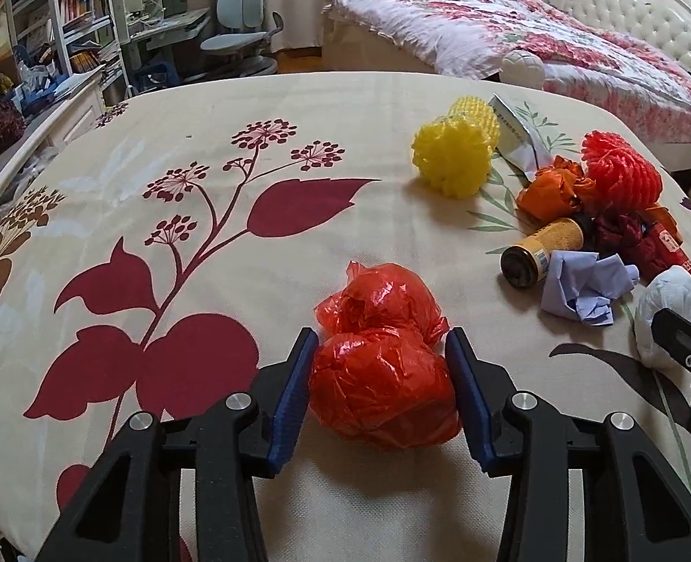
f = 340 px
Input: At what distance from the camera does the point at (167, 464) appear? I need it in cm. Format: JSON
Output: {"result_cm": 6.8}
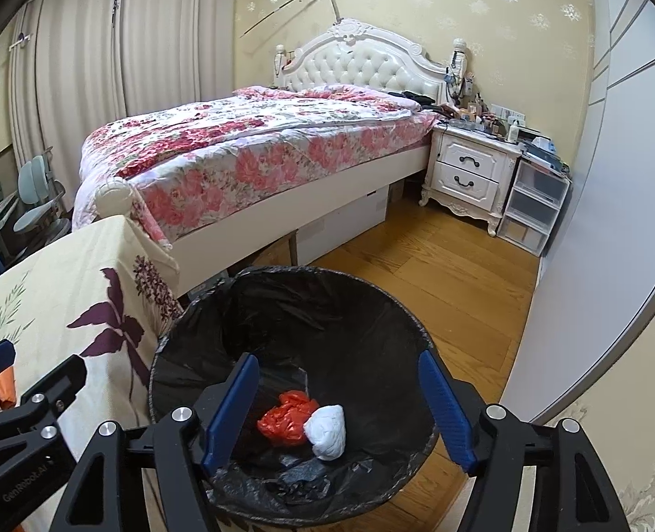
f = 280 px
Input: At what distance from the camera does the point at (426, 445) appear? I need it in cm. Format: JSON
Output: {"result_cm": 16.7}
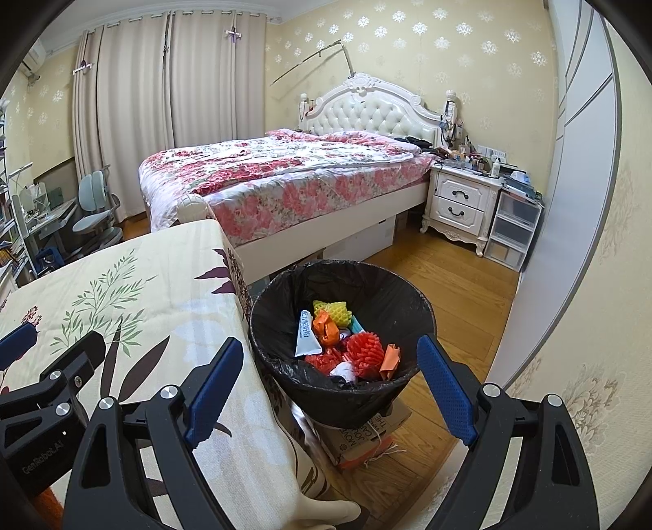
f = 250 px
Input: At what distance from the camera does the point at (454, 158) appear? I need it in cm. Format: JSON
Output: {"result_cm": 159.9}
